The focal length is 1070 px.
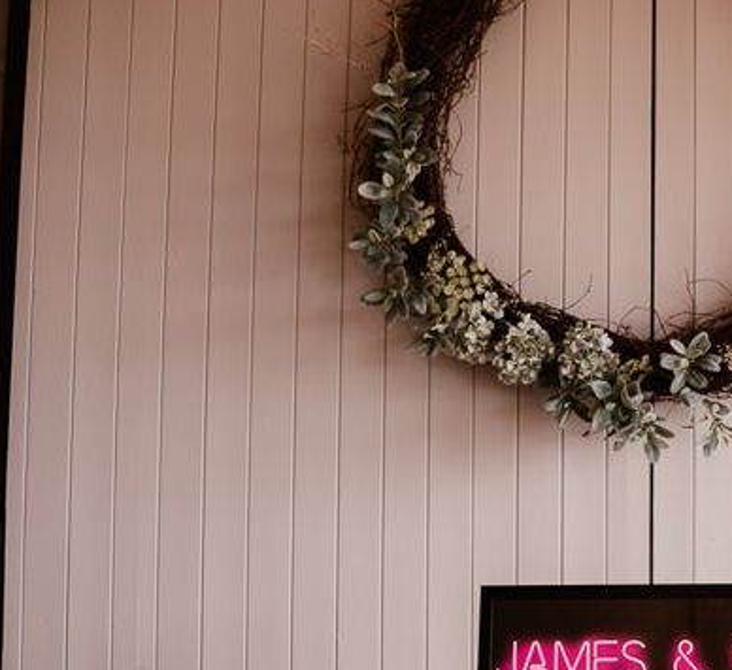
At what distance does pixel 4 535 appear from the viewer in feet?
6.35

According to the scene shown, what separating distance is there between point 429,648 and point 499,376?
19.4 inches

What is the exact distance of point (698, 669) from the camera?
124 cm

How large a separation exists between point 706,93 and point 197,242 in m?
0.95

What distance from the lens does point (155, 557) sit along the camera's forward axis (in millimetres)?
1916

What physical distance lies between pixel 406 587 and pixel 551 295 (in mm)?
574

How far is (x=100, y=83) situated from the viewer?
1971 mm

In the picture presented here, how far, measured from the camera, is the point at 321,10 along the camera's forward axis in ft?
6.37

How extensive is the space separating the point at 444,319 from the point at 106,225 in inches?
25.1

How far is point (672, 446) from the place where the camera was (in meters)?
1.87

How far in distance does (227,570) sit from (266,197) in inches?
26.1

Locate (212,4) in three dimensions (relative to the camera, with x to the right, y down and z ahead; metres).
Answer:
(-0.27, -0.59, 1.96)

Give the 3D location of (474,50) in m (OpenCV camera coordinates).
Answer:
(0.19, -0.49, 1.86)

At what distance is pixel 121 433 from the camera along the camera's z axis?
1933 millimetres

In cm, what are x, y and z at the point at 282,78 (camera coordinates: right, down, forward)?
(-15, -46, 194)

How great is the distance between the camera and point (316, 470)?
1906mm

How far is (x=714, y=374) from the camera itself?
1.77 m

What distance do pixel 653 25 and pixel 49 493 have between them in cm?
136
